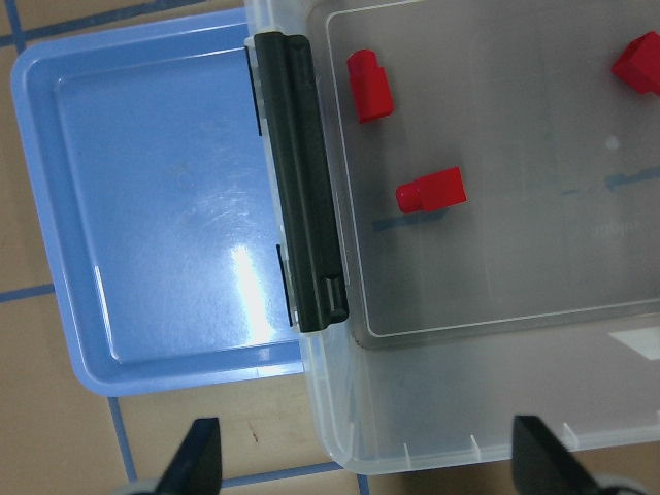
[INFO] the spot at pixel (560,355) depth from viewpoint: 16.5 inches.
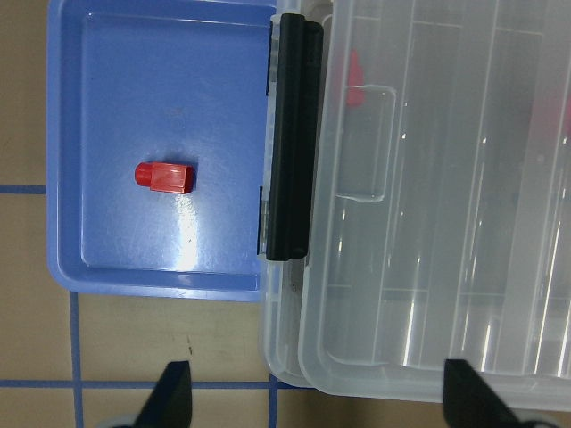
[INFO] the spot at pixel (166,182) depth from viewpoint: 17.7 inches.
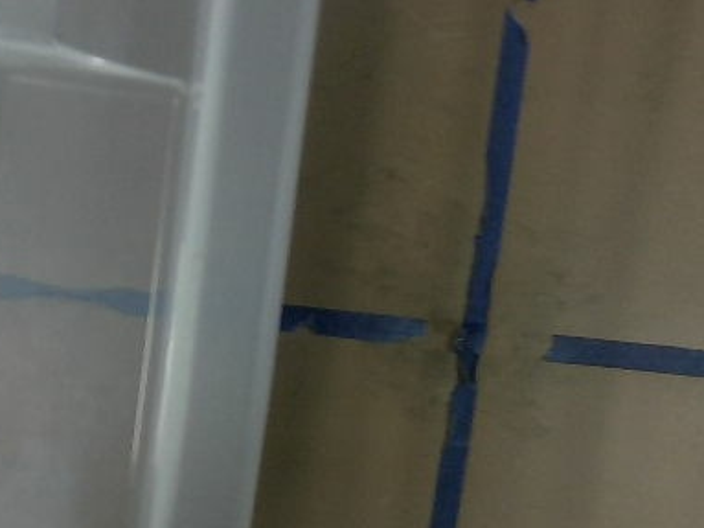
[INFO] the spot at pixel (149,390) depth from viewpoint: 11.9 inches.
